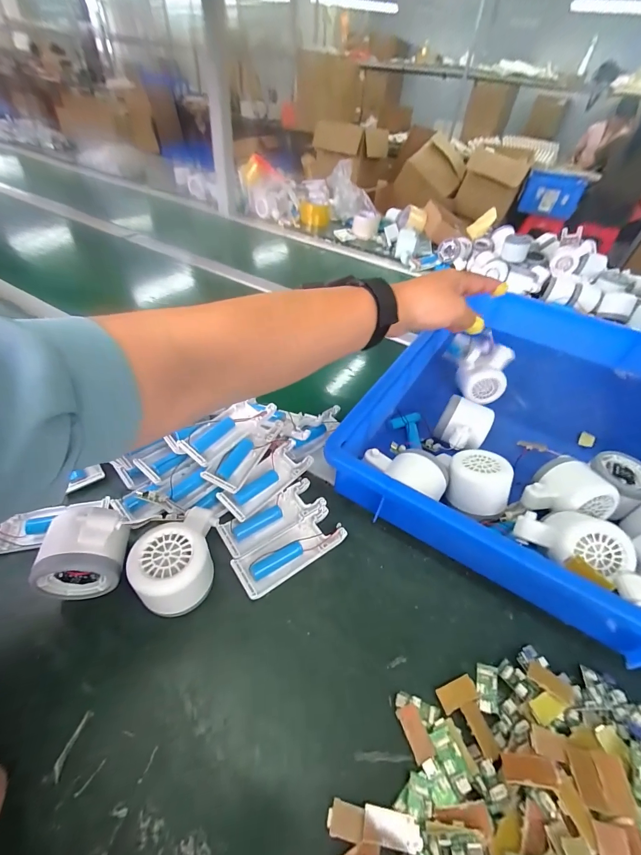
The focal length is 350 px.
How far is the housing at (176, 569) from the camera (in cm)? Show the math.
Opposite edges: (187, 511), (187, 613)
Actual span: about 8.5 cm
Span in pixels = 613 - 511 = 102 px
Depth = focal length * actual span / span in pixels = 350 * 8.5 / 102 = 29.2 cm
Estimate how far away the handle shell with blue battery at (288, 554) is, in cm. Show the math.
Opposite edges: (240, 583), (343, 527)
Actual span: about 11.1 cm
Span in pixels = sqrt((343 - 240)^2 + (583 - 527)^2) = 117 px
Depth = focal length * actual span / span in pixels = 350 * 11.1 / 117 = 33.2 cm
